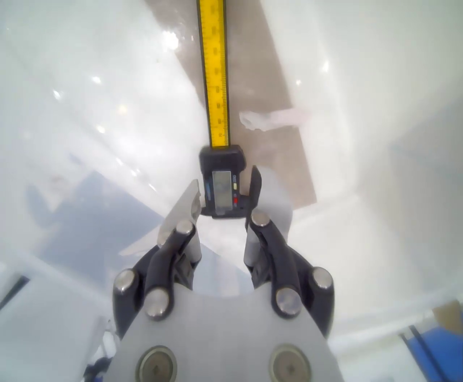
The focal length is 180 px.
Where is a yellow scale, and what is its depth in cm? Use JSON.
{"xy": [211, 11], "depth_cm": 9.0}
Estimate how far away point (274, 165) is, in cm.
14.9
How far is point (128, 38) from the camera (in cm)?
10.3
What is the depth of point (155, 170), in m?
0.155
